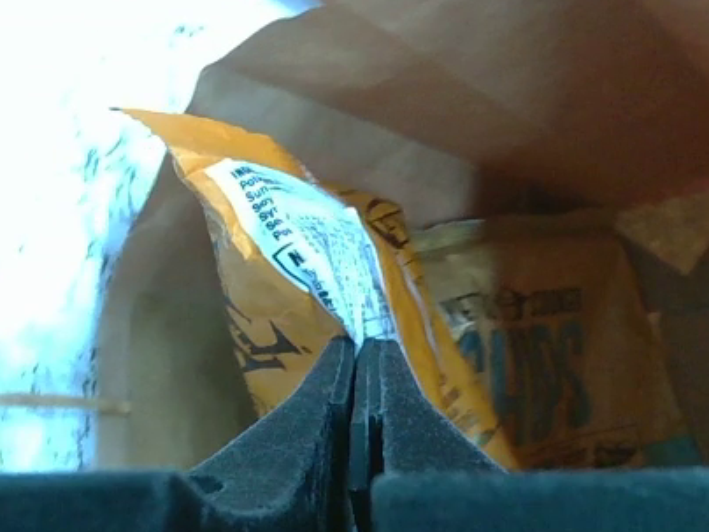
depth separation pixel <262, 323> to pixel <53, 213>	104 millimeters
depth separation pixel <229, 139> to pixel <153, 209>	92 millimeters
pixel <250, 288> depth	141 millimeters
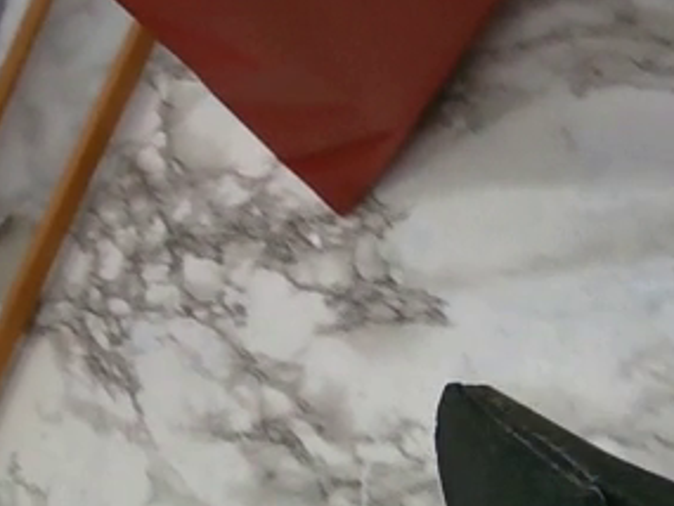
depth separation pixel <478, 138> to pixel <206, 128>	132 millimeters
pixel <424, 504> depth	365 millimeters
